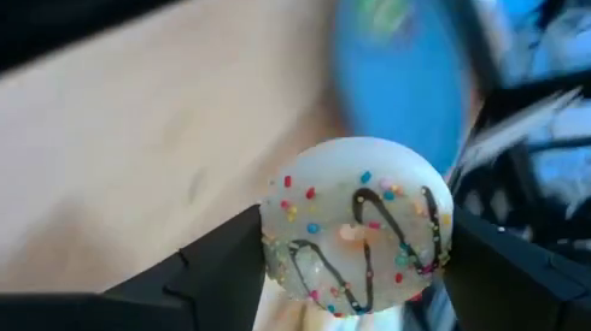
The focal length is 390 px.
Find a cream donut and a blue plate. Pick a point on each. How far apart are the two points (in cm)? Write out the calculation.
Cream donut: pixel (357, 205), depth: about 8.7 cm
Blue plate: pixel (401, 61), depth: about 35.8 cm
Offset across the image: about 11.7 cm
Depth offset = 35.8 - 8.7 = 27.1 cm
Straight-line distance = sqrt(offset across the image^2 + depth offset^2) = sqrt(11.7^2 + 27.1^2) = 29.5 cm
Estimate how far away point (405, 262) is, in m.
0.090
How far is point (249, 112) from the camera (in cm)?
23.5
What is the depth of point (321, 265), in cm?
9.2
